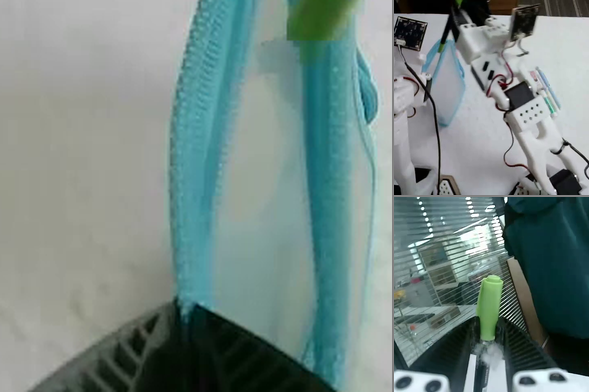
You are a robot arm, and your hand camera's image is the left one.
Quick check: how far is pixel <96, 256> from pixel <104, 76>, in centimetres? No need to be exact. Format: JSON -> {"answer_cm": 8}
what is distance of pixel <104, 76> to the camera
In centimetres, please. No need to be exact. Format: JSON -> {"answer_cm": 34}
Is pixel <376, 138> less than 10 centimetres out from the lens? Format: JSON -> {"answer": false}
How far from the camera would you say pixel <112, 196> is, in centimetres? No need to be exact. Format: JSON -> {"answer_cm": 33}
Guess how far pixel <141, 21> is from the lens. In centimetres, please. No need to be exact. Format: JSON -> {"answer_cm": 34}
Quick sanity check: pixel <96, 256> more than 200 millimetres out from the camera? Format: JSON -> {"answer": true}
